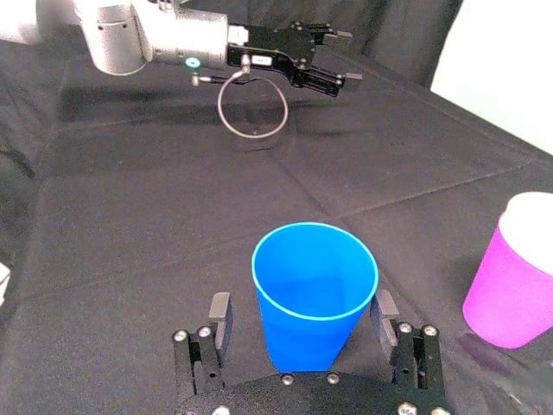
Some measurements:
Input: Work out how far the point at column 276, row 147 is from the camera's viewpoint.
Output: 16.5 in
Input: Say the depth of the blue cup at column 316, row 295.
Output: 8.8 in
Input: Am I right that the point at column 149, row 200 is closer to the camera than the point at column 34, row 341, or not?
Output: No
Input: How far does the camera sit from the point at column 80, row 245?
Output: 11.0 in
